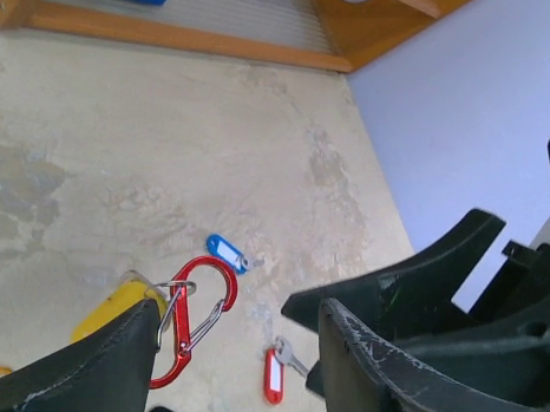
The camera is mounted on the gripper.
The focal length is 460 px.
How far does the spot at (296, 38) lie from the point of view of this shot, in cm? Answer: About 62.4 cm.
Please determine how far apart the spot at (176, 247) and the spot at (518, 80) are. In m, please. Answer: About 0.488 m.
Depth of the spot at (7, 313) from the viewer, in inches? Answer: About 10.4 in.
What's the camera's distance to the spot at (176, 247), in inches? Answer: About 14.6 in.
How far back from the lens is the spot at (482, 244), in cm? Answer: About 23.8 cm.
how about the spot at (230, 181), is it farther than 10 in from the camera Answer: Yes.
